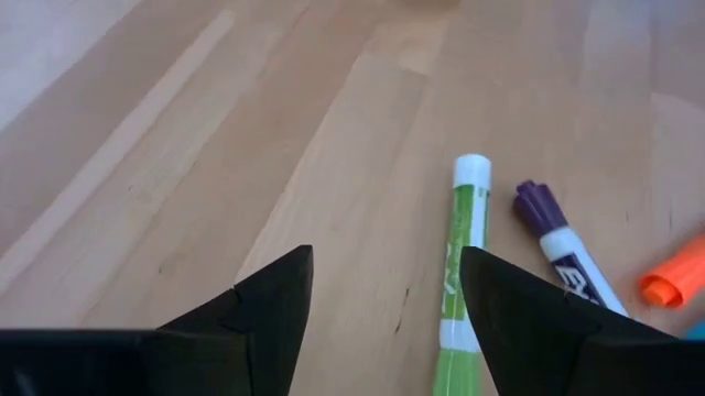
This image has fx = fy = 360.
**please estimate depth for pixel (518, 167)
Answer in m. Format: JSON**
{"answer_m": 0.198}

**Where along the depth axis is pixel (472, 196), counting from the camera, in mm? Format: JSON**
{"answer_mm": 169}

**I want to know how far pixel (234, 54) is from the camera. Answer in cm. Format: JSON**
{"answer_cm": 21.7}

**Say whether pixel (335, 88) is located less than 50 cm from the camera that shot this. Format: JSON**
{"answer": true}

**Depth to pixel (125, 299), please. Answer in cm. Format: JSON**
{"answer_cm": 15.0}

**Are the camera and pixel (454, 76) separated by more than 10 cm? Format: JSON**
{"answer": true}

